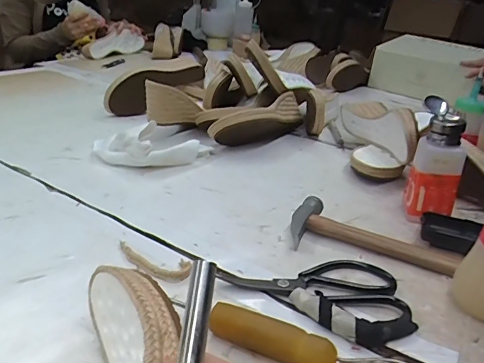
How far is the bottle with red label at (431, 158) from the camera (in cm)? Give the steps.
Edges: (443, 99), (417, 221)
Physical size ≈ 16.1 cm
Size in the image = √((443 - 417)² + (221 - 99)²) = 125 px
Focal length ≈ 420 px
Depth = focal length · physical size / size in the image = 420 · 16.1 / 125 = 54.1 cm
